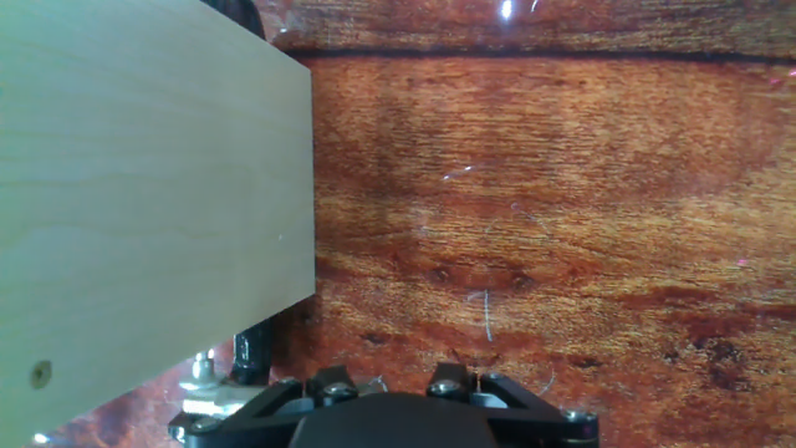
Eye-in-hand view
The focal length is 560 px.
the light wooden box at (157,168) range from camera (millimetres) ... 228
